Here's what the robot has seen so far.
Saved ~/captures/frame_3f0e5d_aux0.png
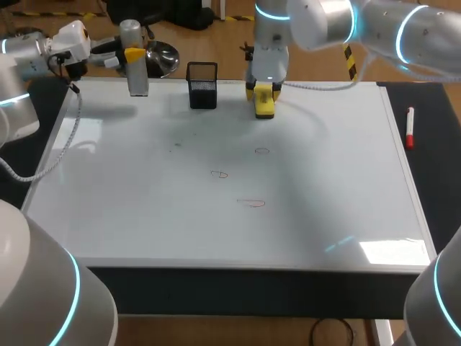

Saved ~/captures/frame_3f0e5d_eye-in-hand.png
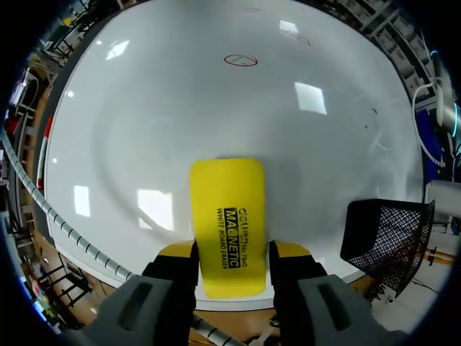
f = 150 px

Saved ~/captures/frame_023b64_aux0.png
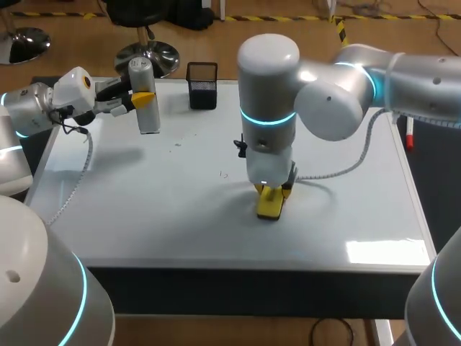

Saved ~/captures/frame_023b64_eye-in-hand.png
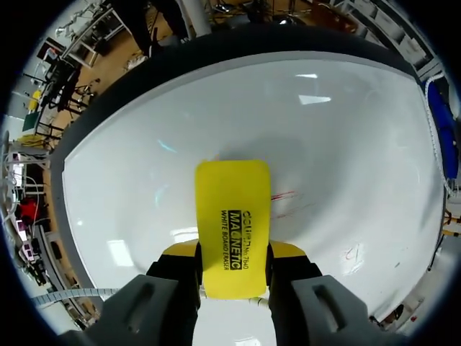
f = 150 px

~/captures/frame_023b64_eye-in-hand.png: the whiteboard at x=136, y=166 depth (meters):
0.136
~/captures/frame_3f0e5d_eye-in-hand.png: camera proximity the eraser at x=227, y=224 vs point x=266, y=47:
eraser at x=227, y=224
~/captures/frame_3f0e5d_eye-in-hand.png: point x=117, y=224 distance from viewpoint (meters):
0.114
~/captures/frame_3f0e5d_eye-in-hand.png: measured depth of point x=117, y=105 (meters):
0.118
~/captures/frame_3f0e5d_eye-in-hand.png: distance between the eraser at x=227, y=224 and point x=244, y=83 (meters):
0.128
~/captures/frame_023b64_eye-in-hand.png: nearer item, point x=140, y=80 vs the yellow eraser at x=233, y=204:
yellow eraser at x=233, y=204
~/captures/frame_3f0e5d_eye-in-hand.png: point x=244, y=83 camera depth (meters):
0.129
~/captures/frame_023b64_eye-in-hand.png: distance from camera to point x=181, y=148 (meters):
0.131
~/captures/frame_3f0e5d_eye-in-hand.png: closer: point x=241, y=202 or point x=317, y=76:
point x=241, y=202
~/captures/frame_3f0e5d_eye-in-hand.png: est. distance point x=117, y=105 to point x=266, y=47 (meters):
0.188
